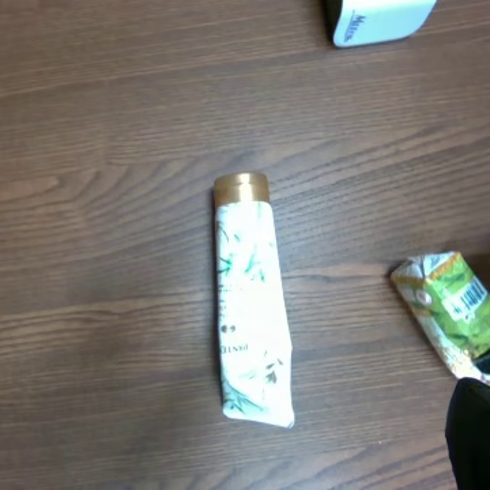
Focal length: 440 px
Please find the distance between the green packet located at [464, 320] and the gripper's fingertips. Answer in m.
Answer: Approx. 0.325 m
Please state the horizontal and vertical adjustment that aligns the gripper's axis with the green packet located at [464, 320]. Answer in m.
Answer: 0.203 m right, 0.133 m down
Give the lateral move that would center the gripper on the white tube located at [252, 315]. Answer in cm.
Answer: 3.6 cm right
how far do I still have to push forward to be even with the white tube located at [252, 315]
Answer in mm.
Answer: Approx. 225 mm
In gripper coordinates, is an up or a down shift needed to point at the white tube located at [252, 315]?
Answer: Down
